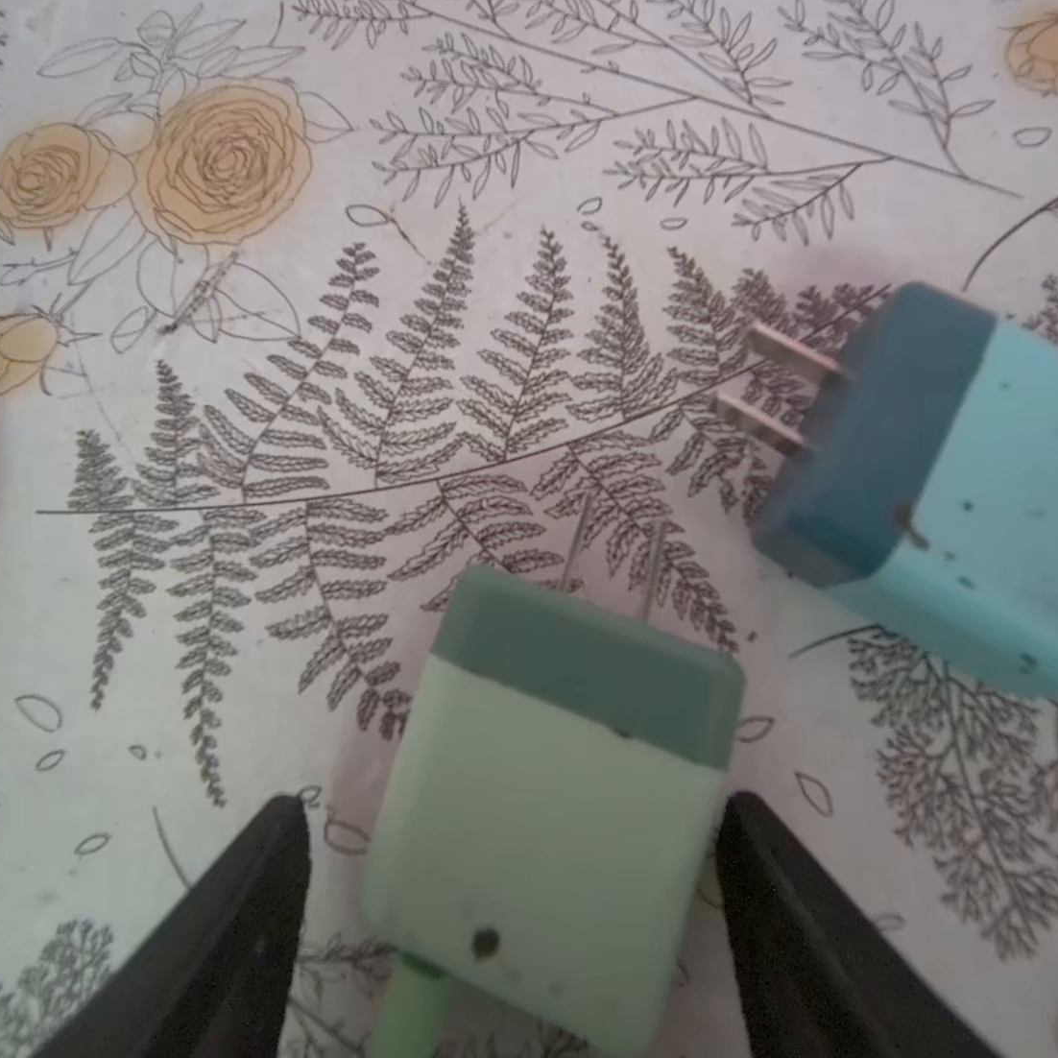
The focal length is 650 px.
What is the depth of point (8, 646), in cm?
11.8
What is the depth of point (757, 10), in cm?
14.0
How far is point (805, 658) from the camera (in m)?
0.11
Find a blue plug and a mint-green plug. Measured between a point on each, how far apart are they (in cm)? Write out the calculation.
Blue plug: pixel (1001, 504), depth ≈ 8.4 cm
Mint-green plug: pixel (552, 864), depth ≈ 7.9 cm
Offset across the image ≈ 7.2 cm
Depth offset = 8.4 − 7.9 = 0.5 cm
Total distance = √(offset across the image² + depth offset²) = √(7.2² + 0.5²) = 7.2 cm
